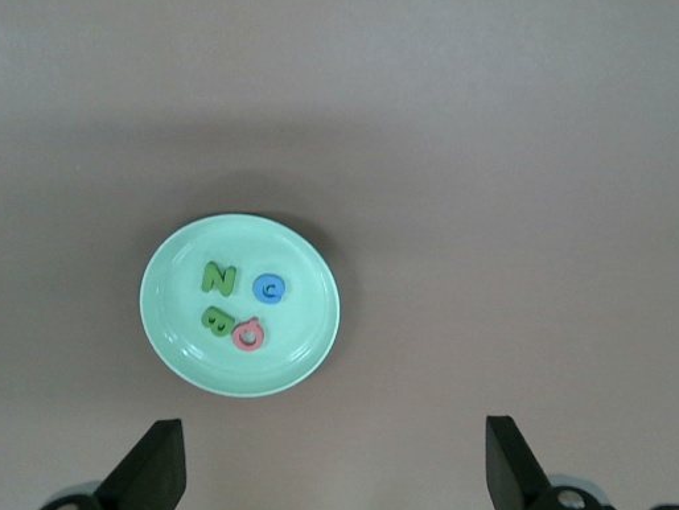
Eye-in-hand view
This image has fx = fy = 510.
(1) How far away from the viewer does the spot at pixel column 321, row 190 sit? [metres] Round it. Digits only.
Solution: 0.50
(2) Need to know the nearer one: the spot at pixel column 437, row 447 or the spot at pixel column 324, row 66.
Solution: spot at pixel column 324, row 66
(3) Which object, the spot at pixel column 408, row 344 or the spot at pixel column 451, row 116, has more distance to the camera?
Solution: spot at pixel column 408, row 344
